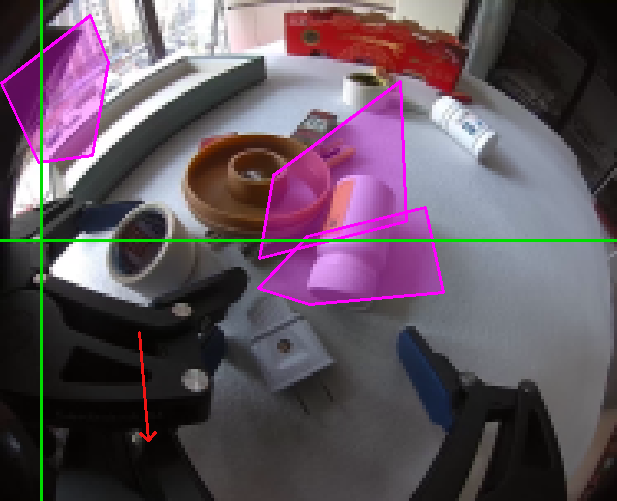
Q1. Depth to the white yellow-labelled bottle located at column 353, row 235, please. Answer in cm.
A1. 10.0

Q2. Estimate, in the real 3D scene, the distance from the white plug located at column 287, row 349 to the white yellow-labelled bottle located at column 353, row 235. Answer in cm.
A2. 5.6

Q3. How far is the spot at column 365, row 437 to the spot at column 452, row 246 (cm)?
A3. 12.7

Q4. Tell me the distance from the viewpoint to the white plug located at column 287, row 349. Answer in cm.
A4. 9.8

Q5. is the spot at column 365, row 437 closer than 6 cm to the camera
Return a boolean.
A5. false

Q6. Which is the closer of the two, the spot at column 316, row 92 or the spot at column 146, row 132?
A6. spot at column 146, row 132

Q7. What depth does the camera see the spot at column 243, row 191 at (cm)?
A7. 11.3

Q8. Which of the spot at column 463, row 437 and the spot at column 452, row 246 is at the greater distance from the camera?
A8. spot at column 452, row 246

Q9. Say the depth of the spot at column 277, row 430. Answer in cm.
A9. 9.5

